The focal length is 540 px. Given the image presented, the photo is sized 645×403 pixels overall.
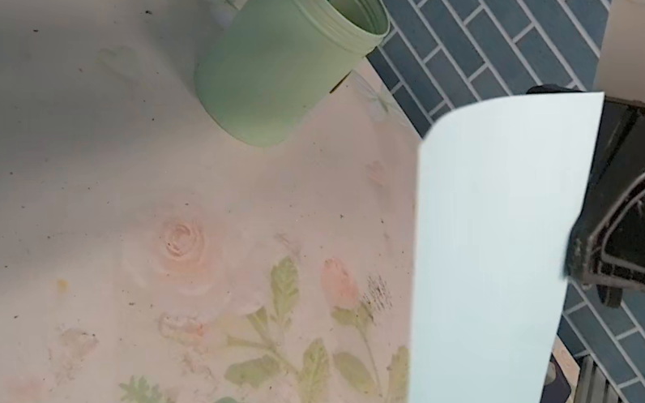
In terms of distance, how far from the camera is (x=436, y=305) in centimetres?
8.3

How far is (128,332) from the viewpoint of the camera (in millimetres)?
377

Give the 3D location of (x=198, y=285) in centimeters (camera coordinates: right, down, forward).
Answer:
(-8.5, 5.5, 42.3)

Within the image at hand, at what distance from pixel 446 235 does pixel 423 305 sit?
0.011 meters

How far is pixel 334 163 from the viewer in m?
0.595

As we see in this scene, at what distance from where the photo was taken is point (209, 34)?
1.851 ft

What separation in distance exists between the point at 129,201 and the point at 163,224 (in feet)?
0.091

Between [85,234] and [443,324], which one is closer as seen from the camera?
[443,324]

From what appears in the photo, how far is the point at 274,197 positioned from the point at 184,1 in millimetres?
216

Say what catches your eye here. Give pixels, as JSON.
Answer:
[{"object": "paper", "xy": [494, 254]}]

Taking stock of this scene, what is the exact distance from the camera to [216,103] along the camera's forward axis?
505 mm

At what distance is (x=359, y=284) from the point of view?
1.736 feet

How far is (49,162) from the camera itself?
0.398 m

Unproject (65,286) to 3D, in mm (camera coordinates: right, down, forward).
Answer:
(-150, 45, 366)

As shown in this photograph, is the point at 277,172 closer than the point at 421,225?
No

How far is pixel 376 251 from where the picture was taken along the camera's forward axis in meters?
0.565

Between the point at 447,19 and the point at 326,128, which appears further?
the point at 447,19

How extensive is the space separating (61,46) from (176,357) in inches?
9.43
